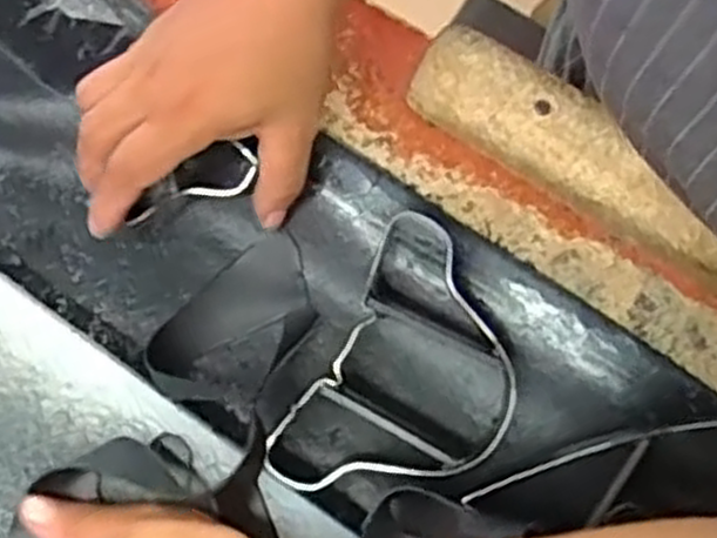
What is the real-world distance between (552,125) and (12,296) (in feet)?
0.86

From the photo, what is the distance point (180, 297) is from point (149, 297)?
0.61 inches

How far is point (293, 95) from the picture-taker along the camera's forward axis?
1.333ft

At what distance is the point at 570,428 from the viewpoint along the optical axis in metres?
0.44

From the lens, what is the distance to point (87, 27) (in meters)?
0.48

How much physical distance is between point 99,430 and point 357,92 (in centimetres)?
20.4

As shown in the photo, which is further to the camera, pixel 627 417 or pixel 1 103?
pixel 1 103

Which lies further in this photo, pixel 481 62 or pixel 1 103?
pixel 1 103

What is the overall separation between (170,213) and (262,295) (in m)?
0.06

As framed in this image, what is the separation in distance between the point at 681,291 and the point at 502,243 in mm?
87

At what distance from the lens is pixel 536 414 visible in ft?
1.45

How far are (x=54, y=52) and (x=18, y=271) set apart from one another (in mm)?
112

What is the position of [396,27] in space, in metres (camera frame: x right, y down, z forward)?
(0.019, -0.122, 0.475)

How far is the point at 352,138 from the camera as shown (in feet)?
1.54

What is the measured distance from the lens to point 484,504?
1.338 ft

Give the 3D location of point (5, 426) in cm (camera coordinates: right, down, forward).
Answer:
(-15.7, 7.0, 41.9)

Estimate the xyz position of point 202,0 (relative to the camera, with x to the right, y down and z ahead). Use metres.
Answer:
(-0.067, -0.116, 0.407)

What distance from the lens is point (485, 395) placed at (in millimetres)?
451

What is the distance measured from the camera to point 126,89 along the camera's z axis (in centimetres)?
41.8

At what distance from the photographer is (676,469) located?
0.44 metres

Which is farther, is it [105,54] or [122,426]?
[105,54]
